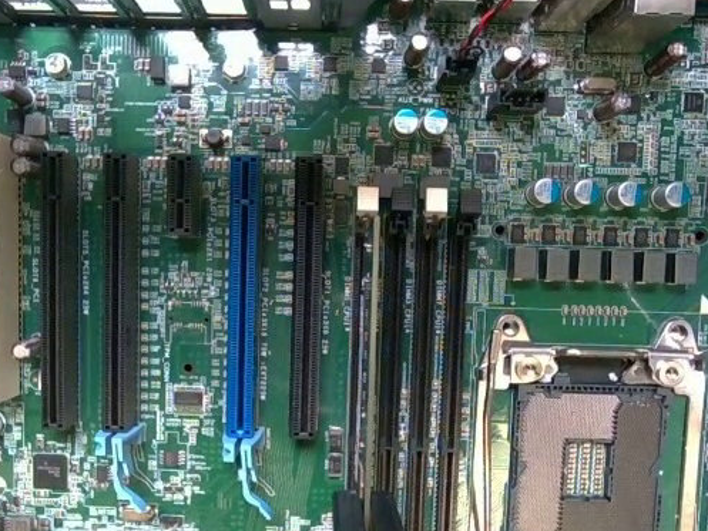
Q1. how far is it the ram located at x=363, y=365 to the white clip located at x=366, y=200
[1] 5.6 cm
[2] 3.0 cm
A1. [1] 5.6 cm

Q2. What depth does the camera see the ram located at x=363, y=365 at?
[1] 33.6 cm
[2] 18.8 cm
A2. [2] 18.8 cm

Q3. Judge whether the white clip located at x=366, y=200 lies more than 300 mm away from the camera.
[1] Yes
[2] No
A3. [2] No

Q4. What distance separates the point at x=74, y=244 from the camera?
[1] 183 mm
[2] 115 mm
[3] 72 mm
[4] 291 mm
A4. [1] 183 mm

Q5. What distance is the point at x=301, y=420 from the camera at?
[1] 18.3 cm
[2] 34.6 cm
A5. [1] 18.3 cm

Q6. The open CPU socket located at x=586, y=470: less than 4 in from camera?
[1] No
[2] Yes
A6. [1] No

